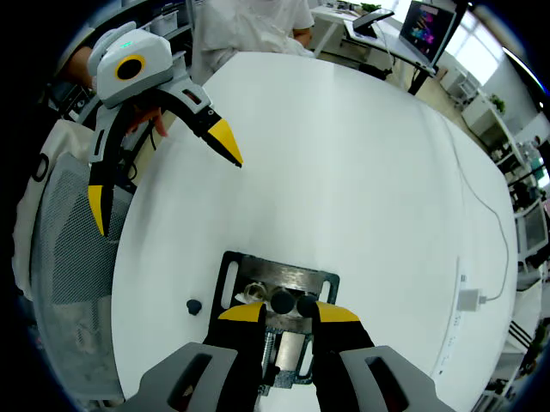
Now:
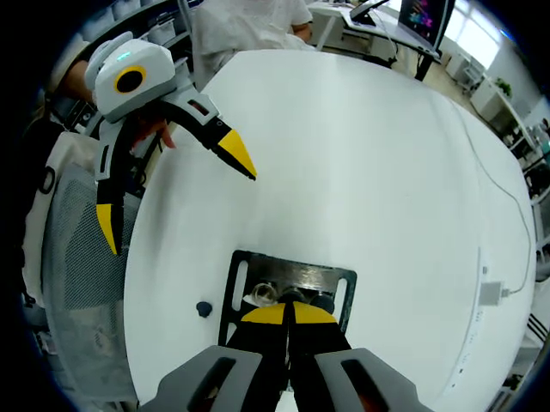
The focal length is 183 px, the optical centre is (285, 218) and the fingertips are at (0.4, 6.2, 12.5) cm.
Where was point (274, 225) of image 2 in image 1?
[263, 225]
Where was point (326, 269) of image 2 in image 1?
[312, 271]
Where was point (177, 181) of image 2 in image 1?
[166, 174]
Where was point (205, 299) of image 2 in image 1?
[195, 297]
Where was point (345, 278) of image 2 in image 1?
[328, 281]
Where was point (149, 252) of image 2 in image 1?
[138, 245]
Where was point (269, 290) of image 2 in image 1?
[259, 290]
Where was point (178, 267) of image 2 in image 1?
[167, 263]
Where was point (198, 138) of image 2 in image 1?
[189, 126]
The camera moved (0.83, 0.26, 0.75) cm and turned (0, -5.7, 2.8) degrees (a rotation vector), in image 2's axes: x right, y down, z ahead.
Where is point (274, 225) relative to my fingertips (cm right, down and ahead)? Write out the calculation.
In image 1: (263, 225)
Lens distortion: small
With the camera's turn undone = (263, 225) rotated by (0, 5.7, -2.8) degrees = (282, 226)
Parallax in x = 282 - 274 = 8 px, too small to triangulate
Depth ≈ 20.5 cm
Right of the camera = (x - centre x) · depth / focal length = (274 - 285) · 20.5 / 183 = -1.2 cm
Down from the camera = (y - centre y) · depth / focal length = (225 - 218) · 20.5 / 183 = 0.8 cm
Offset = (right, down, depth) - fingertips = (-1.2, 0.8, 20.5) - (0.4, 6.2, 12.5) = (-1.6, -5.4, 8.0) cm
Between the fingers? no
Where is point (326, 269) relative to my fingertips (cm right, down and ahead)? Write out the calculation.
In image 1: (312, 271)
Lens distortion: small
With the camera's turn undone = (312, 271) rotated by (0, 5.7, -2.8) degrees = (334, 270)
Parallax in x = 334 - 326 = 8 px, too small to triangulate
Depth ≈ 14.9 cm
Right of the camera ≈ 3.5 cm
Down from the camera ≈ 4.3 cm
Offset = (right, down, depth) - fingertips = (3.5, 4.3, 14.9) - (0.4, 6.2, 12.5) = (3.1, -1.9, 2.4) cm
Between the fingers? no
